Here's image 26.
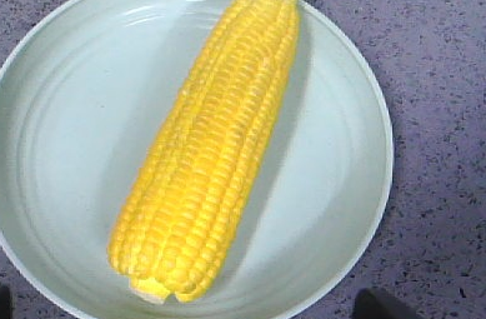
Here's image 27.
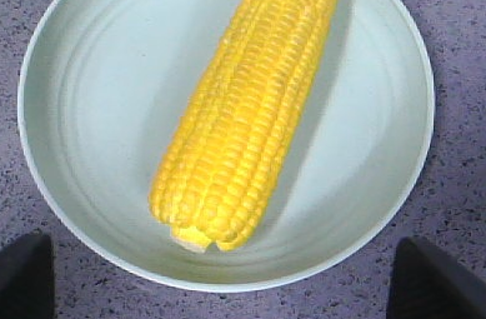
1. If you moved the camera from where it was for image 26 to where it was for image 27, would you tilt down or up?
down
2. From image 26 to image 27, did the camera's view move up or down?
down
